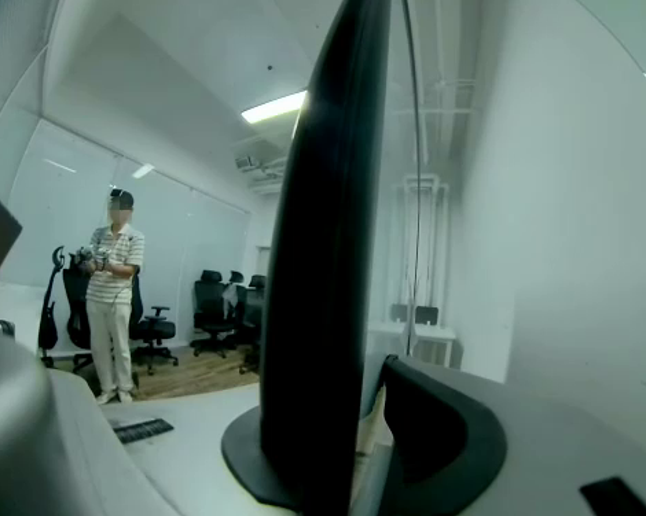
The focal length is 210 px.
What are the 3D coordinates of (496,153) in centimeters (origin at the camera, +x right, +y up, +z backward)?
(127.6, 81.5, -111.1)

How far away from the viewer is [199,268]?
3191mm

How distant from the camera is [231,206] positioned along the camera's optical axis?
12.174 ft

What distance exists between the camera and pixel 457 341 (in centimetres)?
211.4

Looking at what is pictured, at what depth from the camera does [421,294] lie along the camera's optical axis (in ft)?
8.283

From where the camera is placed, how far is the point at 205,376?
2139 millimetres

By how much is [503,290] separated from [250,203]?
4272 mm

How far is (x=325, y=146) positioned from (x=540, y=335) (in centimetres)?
110.3

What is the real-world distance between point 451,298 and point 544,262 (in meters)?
2.026

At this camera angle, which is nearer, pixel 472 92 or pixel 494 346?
pixel 494 346

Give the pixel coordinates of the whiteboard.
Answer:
[599,223]

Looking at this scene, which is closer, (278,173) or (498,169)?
(498,169)

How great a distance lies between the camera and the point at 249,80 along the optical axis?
7.858 ft

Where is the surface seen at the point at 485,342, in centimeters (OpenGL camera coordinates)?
(123.4, -67.9, -122.8)

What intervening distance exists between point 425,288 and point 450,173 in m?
1.811

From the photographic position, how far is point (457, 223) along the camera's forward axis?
2.474 m

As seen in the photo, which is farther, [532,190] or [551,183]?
[532,190]

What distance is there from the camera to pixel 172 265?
9.145 ft
